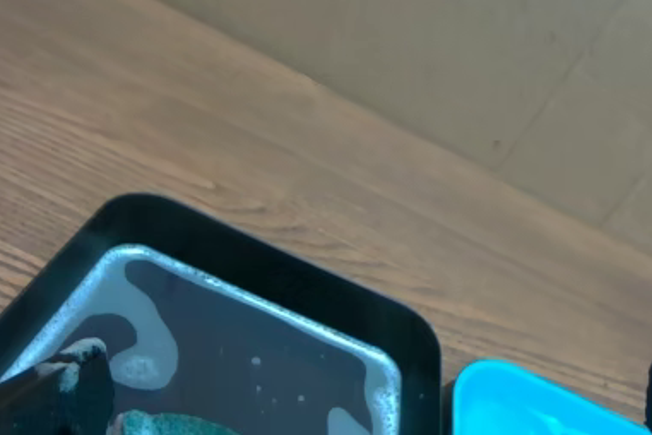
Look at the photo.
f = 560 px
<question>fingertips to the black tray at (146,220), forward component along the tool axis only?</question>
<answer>About 18.0 cm</answer>
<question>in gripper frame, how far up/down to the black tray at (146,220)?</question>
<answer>7.6 cm down</answer>
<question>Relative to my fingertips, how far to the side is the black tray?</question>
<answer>12.3 cm left</answer>
